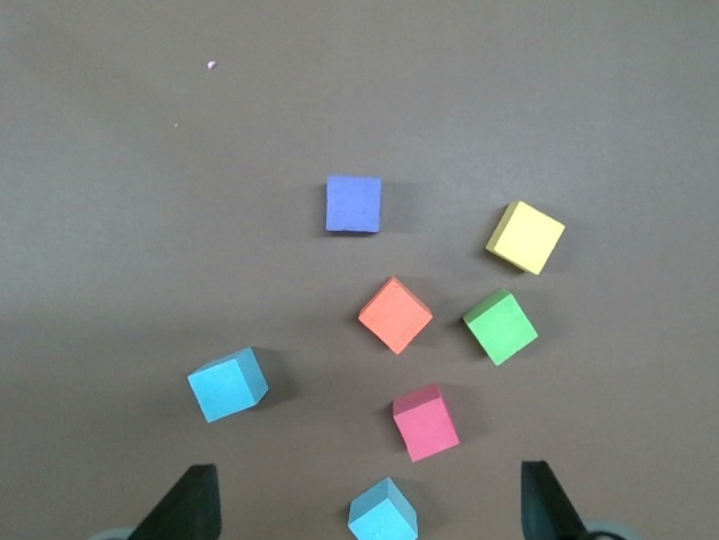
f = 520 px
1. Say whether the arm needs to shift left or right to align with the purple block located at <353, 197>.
left
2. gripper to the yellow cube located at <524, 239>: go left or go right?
right
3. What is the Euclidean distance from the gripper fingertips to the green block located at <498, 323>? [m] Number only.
0.420
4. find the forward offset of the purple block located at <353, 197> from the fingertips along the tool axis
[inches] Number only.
16.3
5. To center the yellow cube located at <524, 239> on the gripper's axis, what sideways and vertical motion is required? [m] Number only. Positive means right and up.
0.146, 0.060
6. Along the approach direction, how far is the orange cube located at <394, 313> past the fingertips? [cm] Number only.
40.8
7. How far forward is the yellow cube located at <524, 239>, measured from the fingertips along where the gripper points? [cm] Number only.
40.8
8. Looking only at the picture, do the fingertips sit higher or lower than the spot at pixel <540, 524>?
higher
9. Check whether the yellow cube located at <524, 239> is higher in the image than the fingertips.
yes
